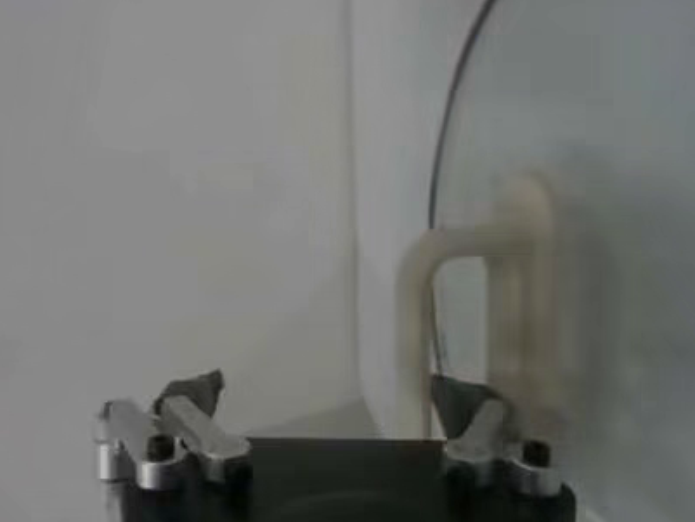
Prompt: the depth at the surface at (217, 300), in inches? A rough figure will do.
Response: 20 inches

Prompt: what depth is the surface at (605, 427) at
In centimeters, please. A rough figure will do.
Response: 19 centimeters

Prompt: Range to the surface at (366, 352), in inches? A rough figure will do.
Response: 21 inches

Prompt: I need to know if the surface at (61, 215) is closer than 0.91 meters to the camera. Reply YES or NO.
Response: YES

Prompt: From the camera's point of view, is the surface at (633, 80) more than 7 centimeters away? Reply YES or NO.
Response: YES

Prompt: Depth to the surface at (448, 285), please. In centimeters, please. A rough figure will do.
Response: 31 centimeters

